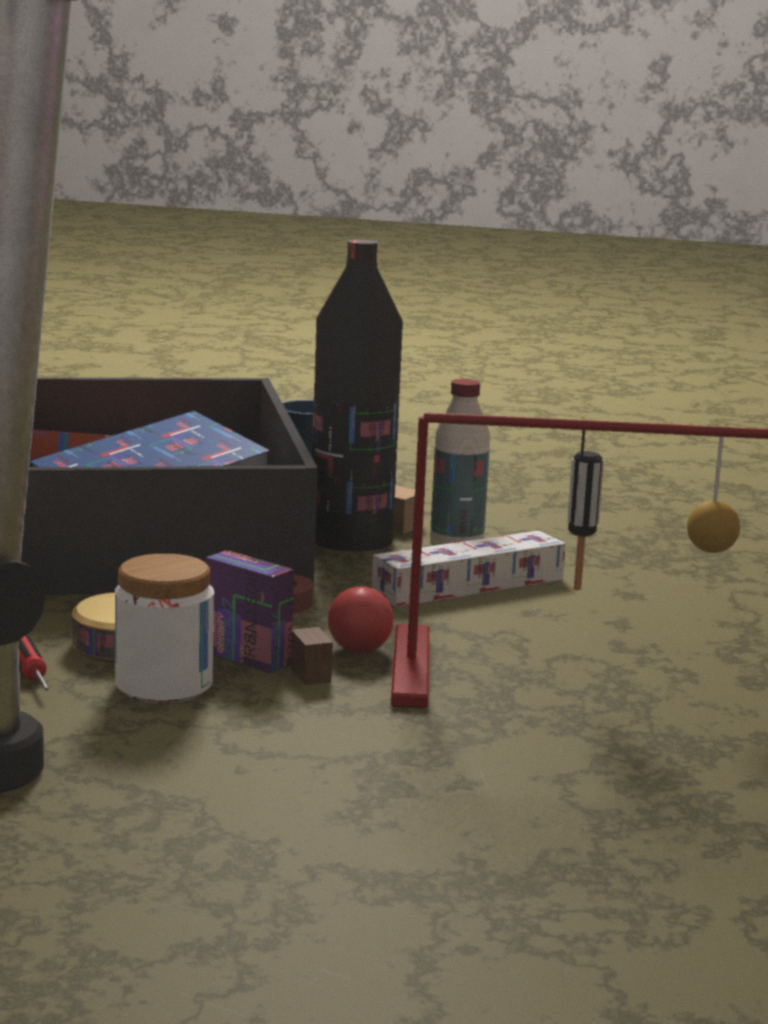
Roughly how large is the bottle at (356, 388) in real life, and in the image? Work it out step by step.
True size ≈ 31.5 cm
Opposite edges: (350, 551), (362, 240)
Size in pixels = √((362 − 350)² + (551 − 240)²) = 311 px
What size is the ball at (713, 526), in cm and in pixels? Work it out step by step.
True size ≈ 4.1 cm
Opposite edges: (687, 526), (739, 526)
Size in pixels = 739 − 687 = 52 px
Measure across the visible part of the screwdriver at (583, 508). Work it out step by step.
True size ≈ 11.9 cm
Opposite edges: (577, 589), (588, 451)
Size in pixels = √((588 − 577)² + (589 − 451)²) = 138 px
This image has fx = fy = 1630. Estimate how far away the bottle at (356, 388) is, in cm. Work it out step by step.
Depth = focal length × true size ÷ size in pixels = 1630 × 31.5 ÷ 311 = 165.1 cm
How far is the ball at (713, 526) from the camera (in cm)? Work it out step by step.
Depth = focal length × true size ÷ size in pixels = 1630 × 4.1 ÷ 52 = 128.5 cm
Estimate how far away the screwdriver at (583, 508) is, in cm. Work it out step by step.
Depth = focal length × true size ÷ size in pixels = 1630 × 11.9 ÷ 138 = 140.6 cm
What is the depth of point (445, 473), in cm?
167.5
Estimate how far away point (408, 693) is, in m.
1.294
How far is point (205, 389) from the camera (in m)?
1.881
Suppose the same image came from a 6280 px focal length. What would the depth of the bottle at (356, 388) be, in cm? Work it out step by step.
Depth = focal length × true size ÷ size in pixels = 6280 × 31.5 ÷ 311 = 636.1 cm
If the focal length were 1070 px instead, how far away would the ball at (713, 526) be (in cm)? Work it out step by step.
Depth = focal length × true size ÷ size in pixels = 1070 × 4.1 ÷ 52 = 84.4 cm
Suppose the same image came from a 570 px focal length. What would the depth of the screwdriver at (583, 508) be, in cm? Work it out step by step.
Depth = focal length × true size ÷ size in pixels = 570 × 11.9 ÷ 138 = 49.2 cm
